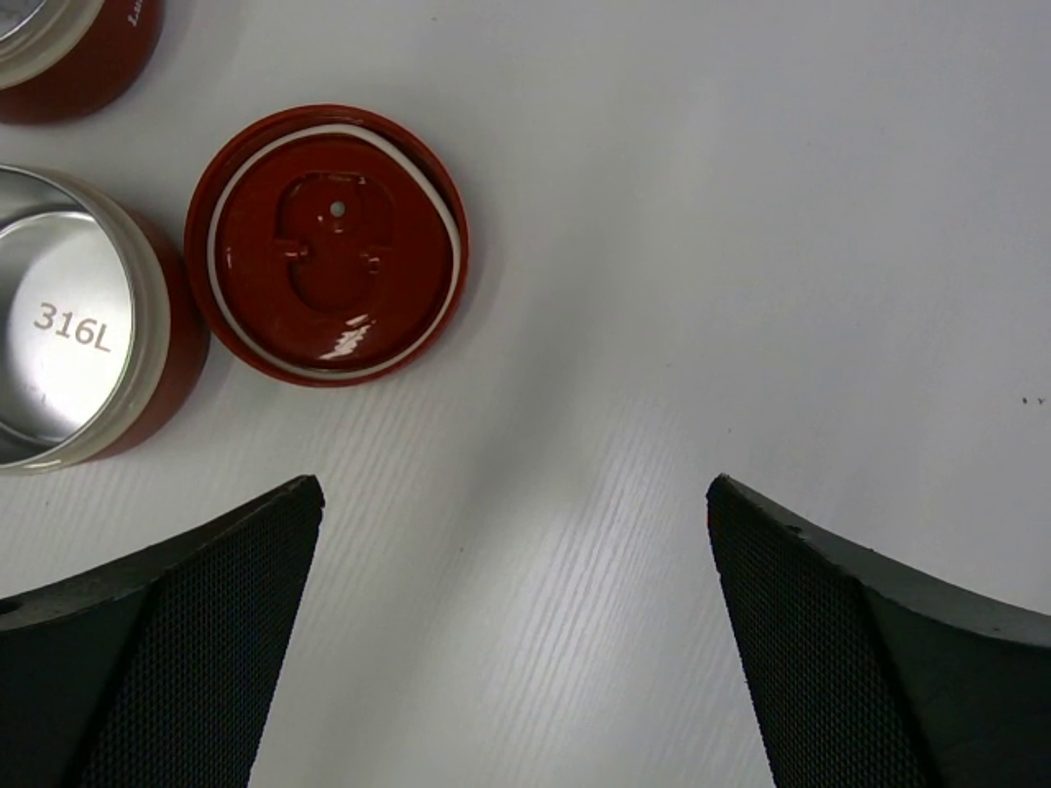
**Question:** I need the width of the red lid.
Options: 6.3 cm | 11.5 cm | 3.4 cm | 1.8 cm
**Answer:** 11.5 cm

